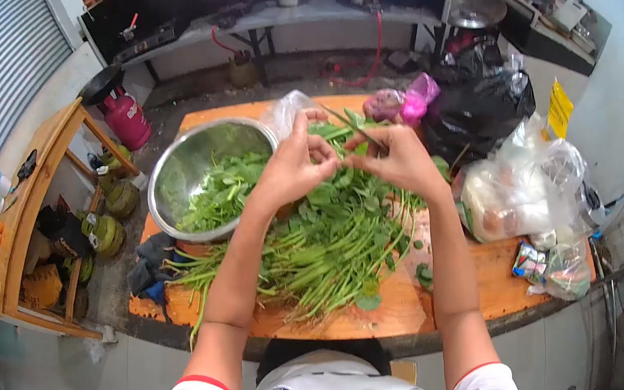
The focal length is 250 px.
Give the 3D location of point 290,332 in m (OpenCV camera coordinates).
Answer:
(-0.036, 0.227, 0.376)

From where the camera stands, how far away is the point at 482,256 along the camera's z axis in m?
0.410

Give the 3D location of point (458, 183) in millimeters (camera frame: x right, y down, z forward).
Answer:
(292, -25, 445)

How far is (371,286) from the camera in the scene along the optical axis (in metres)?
0.391

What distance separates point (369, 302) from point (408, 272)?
8.8cm

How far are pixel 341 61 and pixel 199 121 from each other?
1.531 m

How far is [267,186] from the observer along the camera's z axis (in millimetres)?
288

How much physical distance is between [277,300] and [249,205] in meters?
0.174

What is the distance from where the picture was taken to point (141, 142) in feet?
5.463

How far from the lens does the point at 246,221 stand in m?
0.290

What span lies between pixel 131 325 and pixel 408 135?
4.980ft

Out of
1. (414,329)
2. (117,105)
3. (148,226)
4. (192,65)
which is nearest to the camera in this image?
(414,329)

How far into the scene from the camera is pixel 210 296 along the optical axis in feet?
1.009

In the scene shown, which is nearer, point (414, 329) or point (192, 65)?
point (414, 329)

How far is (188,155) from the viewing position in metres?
0.524

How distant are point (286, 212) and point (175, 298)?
28.8 cm

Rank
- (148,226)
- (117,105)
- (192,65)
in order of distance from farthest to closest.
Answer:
(192,65) > (117,105) > (148,226)

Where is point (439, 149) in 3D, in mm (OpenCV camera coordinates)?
(272, -100, 489)

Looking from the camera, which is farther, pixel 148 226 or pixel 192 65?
pixel 192 65

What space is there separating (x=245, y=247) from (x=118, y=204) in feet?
4.709

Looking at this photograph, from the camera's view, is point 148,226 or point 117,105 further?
point 117,105

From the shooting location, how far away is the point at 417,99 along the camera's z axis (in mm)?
502

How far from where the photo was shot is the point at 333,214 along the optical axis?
42.0cm
